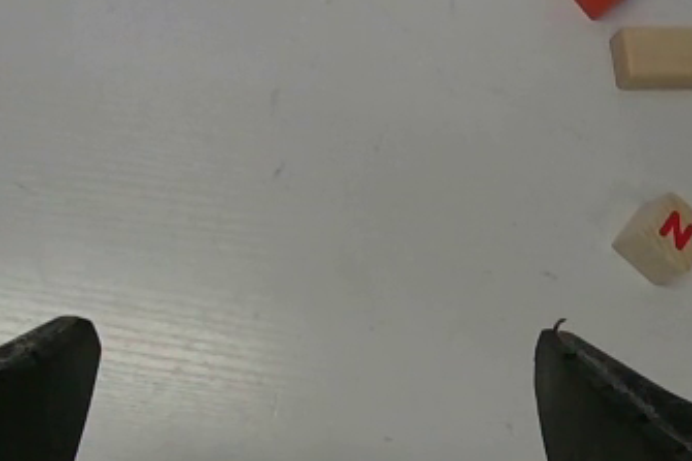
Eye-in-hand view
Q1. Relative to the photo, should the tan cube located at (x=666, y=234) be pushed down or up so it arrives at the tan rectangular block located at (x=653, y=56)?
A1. up

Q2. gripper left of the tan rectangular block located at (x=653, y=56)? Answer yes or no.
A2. yes

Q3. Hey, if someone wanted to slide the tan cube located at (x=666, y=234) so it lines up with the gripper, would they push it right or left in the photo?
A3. left

